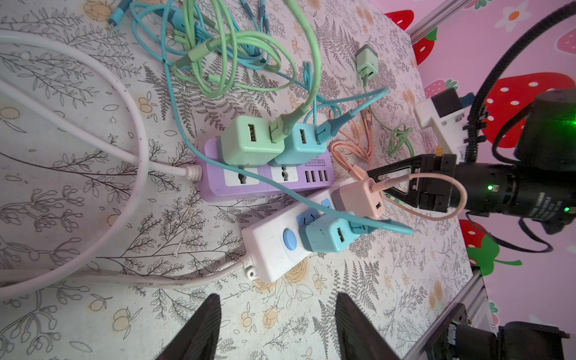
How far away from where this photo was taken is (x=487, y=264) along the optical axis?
58.4 cm

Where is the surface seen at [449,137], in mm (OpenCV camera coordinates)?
(222, -62, 262)

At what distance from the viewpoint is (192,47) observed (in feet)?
0.56

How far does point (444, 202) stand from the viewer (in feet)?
0.79

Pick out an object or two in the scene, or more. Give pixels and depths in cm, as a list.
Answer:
- pink adapter [355, 196]: 22.2 cm
- white power strip [268, 249]: 18.7 cm
- blue adapter [327, 237]: 17.9 cm

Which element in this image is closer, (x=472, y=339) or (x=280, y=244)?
(x=280, y=244)

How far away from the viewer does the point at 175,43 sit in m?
0.21

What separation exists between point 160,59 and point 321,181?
0.20 metres

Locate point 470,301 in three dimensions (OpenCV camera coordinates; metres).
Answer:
(0.489, 0.267, 0.512)

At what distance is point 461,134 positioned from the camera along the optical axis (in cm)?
25.9

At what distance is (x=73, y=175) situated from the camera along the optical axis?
0.478ft

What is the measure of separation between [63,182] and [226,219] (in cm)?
12.0

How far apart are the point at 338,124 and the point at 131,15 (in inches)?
8.18

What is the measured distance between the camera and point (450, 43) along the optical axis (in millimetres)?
624

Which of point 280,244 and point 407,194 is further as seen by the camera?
point 407,194

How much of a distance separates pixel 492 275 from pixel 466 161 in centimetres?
55.0

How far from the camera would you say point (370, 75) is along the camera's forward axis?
41.2 cm
